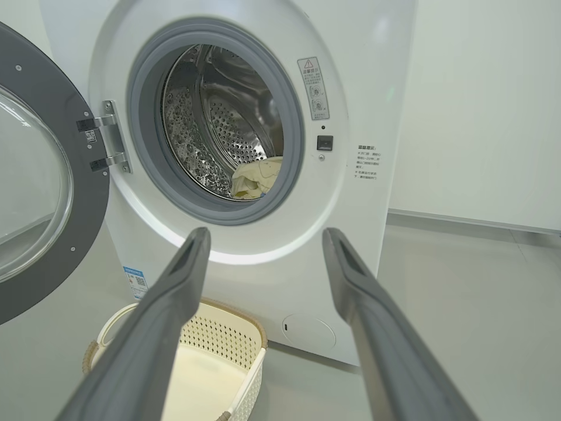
> What's the camera's distance to pixel (414, 197)? A rough figure will do.
40 in
> Work out how far pixel (49, 332) is from the camera's viewpoint. A rough figure will do.
25 in
> Guess how far pixel (75, 289) is from the lens. A rough figure will do.
31 in
> How far is pixel (75, 289) to pixel (241, 360)? A rough figure will do.
23 in
